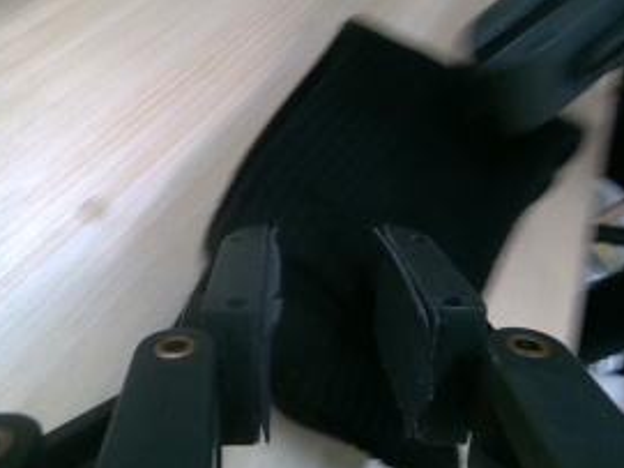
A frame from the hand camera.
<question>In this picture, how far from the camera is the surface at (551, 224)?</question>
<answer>21.2 cm</answer>
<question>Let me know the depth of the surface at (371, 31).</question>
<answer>18.7 cm</answer>
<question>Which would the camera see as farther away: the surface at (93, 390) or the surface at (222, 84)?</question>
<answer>the surface at (222, 84)</answer>
